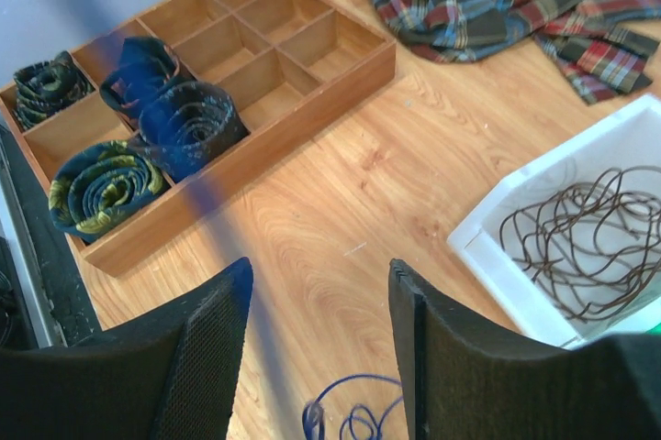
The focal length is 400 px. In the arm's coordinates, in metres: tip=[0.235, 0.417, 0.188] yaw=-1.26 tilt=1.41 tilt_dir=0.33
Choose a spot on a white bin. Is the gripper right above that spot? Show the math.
White bin: pixel (644, 137)
Going straight down, the gripper lands at: (348, 362)
Gap right in the picture: about 0.231 m
Gap up in the picture: about 0.147 m
Picture right, in the arm's axes = (cos(yaw), sin(yaw)) = (cos(-1.26), sin(-1.26)) = (0.306, -0.952)
Picture up, in the arm's axes = (-sin(yaw), cos(yaw)) = (0.952, 0.306)
Move = gap right * picture right + gap up * picture up = 0.231 * (0.306, -0.952) + 0.147 * (0.952, 0.306) = (0.211, -0.175) m
Target = tip + move = (0.235, 0.417) + (0.211, -0.175) = (0.446, 0.242) m
Distance to move = sqrt(0.211^2 + (-0.175)^2) = 0.274 m
Lined up (within 0.02 m)? 0.274 >= 0.02, so no
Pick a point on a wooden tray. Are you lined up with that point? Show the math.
Wooden tray: pixel (298, 61)
Going straight down, the gripper lands at: (348, 362)
Gap right in the picture: about -0.045 m
Gap up in the picture: about 0.282 m
Picture right, in the arm's axes = (cos(yaw), sin(yaw)) = (cos(-1.26), sin(-1.26)) = (0.306, -0.952)
Picture up, in the arm's axes = (-sin(yaw), cos(yaw)) = (0.952, 0.306)
Move = gap right * picture right + gap up * picture up = -0.045 * (0.306, -0.952) + 0.282 * (0.952, 0.306) = (0.255, 0.129) m
Target = tip + move = (0.235, 0.417) + (0.255, 0.129) = (0.490, 0.546) m
Distance to move = sqrt(0.255^2 + 0.129^2) = 0.286 m
Lined up (within 0.02 m)? 0.286 >= 0.02, so no
